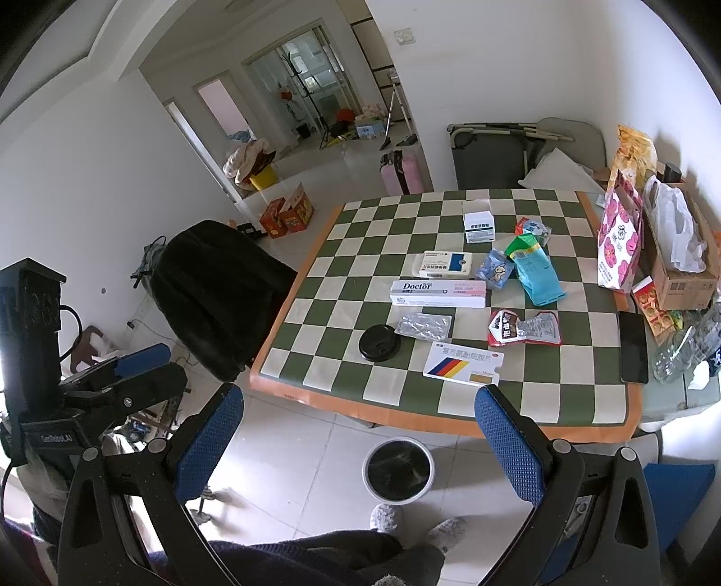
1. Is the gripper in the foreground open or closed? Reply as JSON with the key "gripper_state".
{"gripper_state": "open"}
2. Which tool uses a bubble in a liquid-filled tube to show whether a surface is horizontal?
A spirit level
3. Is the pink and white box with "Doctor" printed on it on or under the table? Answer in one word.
On
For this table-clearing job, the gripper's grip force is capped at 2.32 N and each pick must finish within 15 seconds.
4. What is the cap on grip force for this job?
2.32 N
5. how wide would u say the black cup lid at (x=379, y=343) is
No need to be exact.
3 inches
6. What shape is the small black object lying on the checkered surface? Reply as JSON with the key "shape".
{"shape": "round"}
